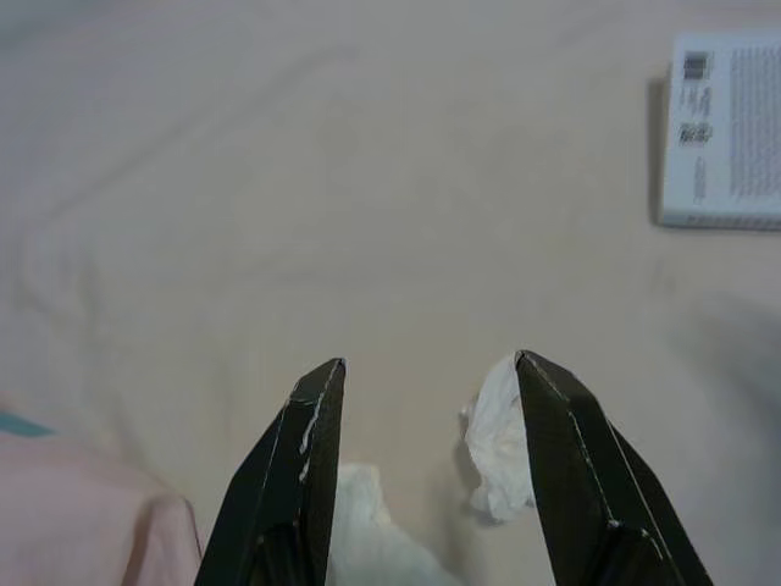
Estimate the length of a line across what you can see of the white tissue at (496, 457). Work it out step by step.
Real size: about 6.2 cm
Edges: (486, 377), (505, 520)
Size in pixels = sqrt((505 - 486)^2 + (520 - 377)^2) = 144 px
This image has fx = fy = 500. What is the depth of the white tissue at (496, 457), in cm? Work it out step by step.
Depth = focal length * real size / size in pixels = 500 * 6.2 / 144 = 21.5 cm
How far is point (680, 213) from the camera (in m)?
0.268
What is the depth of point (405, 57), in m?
0.428
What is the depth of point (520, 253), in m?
0.284
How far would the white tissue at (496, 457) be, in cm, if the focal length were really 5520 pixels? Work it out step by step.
Depth = focal length * real size / size in pixels = 5520 * 6.2 / 144 = 237.7 cm
